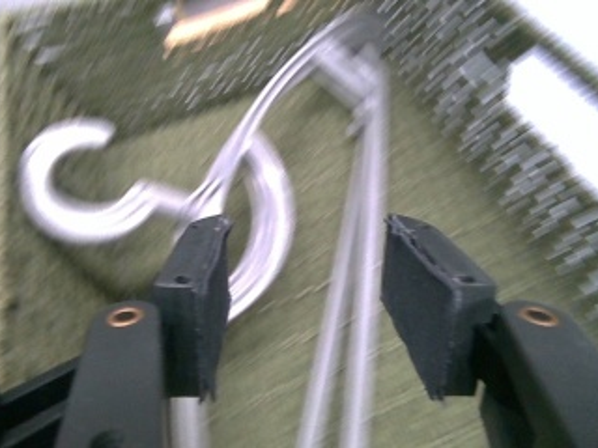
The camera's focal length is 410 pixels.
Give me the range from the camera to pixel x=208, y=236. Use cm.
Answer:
9.1
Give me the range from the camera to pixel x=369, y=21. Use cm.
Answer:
31.9
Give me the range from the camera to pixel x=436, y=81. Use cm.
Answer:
28.2
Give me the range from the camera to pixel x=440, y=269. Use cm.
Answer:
7.9
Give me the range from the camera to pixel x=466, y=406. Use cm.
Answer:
21.8
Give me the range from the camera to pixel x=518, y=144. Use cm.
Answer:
23.6
